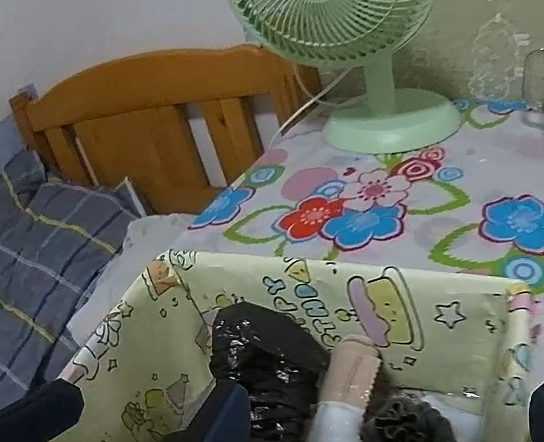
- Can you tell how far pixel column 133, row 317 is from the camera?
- 23.0 centimeters
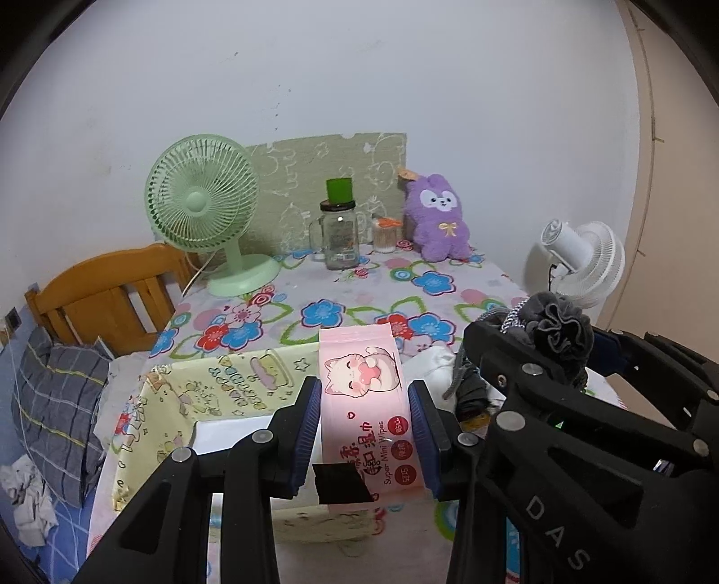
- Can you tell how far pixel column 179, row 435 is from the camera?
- 22.4 centimeters
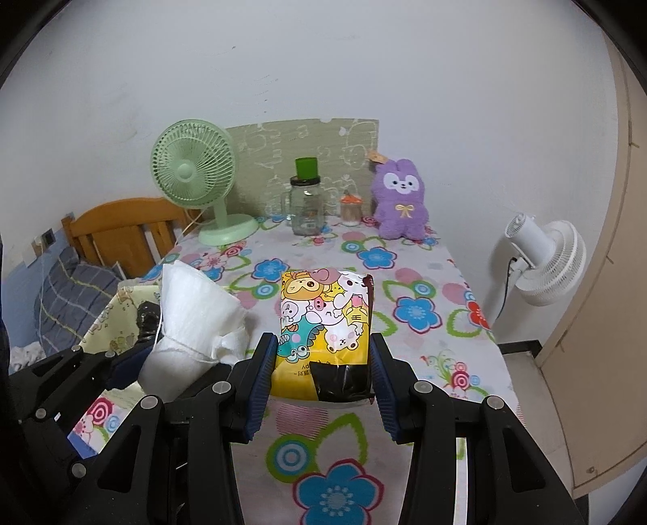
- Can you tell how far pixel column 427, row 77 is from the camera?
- 45.0 centimeters
